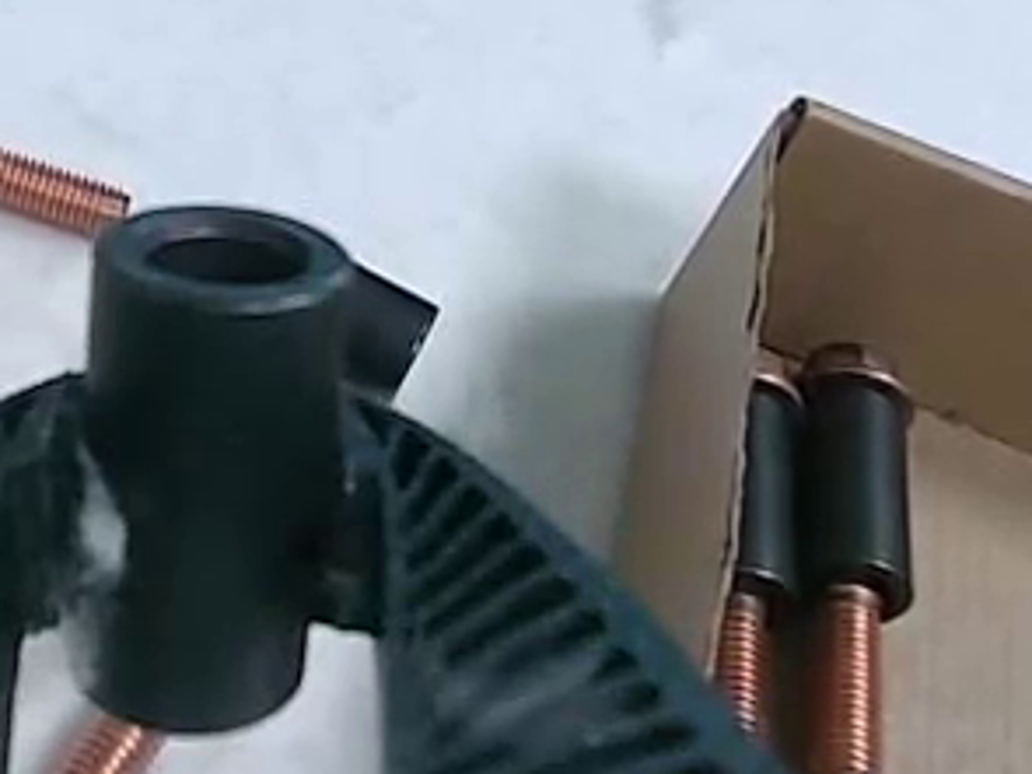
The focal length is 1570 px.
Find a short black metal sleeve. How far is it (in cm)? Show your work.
Pixel: (218, 351)
Opposite edges: (194, 732), (231, 208)
Size in pixels = √((231 - 194)² + (732 - 208)²) = 525 px
True size ≈ 4.3 cm
Depth = focal length × true size / size in pixels = 1570 × 4.3 / 525 = 12.9 cm
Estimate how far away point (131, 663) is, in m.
0.128
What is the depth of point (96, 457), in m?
0.125
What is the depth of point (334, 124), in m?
0.295
